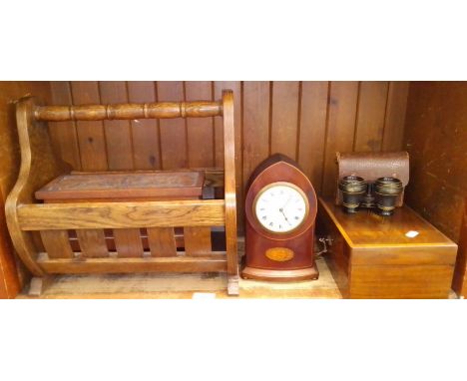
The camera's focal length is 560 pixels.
[request] please estimate depth for the spot at 33,245
[reply] roughly 950 mm
[request] Can you tell how far the leather binocular case at 373,170 is from the camera?
[reply] roughly 1070 mm
[request] For this image, is the carved box lid less than 600 mm away from the camera?
[reply] no
[request] What's the range from the camera to the mahogany clock case at 283,239?
[reply] roughly 999 mm
[request] How far is the spot at 326,285 from me, looking through this camera?
[reply] roughly 1017 mm
[request] distance camera the spot at 5,281
[reply] roughly 947 mm
[request] What's the range from the camera to the spot at 67,154?
[reply] roughly 1156 mm
